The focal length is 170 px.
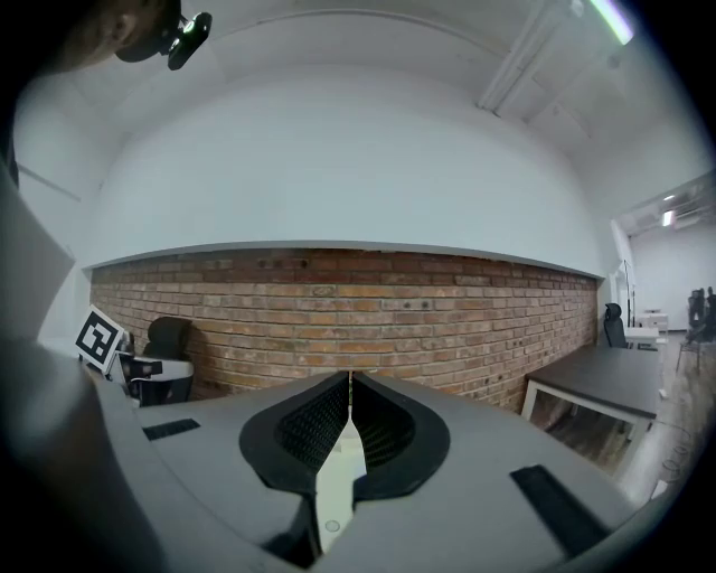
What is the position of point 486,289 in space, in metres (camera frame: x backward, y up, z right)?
(-0.748, -0.005, 0.669)

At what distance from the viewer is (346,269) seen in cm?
71.3

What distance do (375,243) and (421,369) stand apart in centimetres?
57.6

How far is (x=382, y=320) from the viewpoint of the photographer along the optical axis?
0.699 m

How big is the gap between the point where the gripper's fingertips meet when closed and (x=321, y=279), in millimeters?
618

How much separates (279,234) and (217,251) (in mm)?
413

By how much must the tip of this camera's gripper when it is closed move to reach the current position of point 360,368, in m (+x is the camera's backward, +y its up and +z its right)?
(-0.565, -0.284, 0.028)

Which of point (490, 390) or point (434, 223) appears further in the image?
point (490, 390)

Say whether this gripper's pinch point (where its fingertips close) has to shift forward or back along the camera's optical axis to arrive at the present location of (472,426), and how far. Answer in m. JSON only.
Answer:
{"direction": "back", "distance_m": 0.064}

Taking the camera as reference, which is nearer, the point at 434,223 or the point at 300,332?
the point at 434,223

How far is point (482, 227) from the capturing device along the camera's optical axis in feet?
2.065

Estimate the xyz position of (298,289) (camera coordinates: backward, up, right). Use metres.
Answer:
(-0.692, -0.004, -0.242)

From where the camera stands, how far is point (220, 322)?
65.2 cm

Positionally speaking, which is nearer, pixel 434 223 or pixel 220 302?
pixel 434 223

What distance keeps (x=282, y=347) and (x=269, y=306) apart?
0.185 meters

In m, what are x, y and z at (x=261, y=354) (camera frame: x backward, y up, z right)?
(-0.651, -0.284, -0.408)

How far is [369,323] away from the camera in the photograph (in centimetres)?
69.5

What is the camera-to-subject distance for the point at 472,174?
66.5cm

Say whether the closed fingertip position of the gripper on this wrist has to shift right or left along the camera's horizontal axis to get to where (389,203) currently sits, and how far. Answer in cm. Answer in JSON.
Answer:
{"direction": "right", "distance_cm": 13.9}

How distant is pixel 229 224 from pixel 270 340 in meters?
0.506

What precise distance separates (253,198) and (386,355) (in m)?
0.849

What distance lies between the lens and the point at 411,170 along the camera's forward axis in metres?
0.636

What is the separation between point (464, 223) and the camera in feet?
2.047

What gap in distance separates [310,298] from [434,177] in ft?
2.510

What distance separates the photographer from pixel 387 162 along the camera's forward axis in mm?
632
